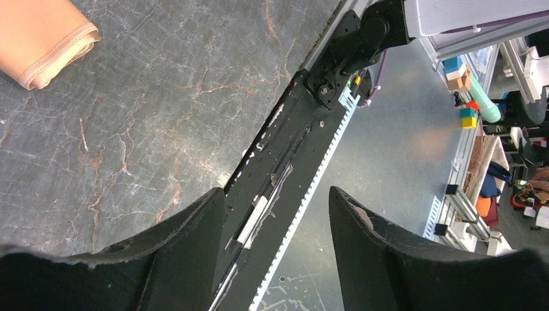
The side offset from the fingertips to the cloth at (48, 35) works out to 199 mm to the left.
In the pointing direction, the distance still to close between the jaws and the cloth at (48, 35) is 158 mm.
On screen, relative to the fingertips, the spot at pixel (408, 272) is lower.
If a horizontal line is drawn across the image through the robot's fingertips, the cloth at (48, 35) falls above it.
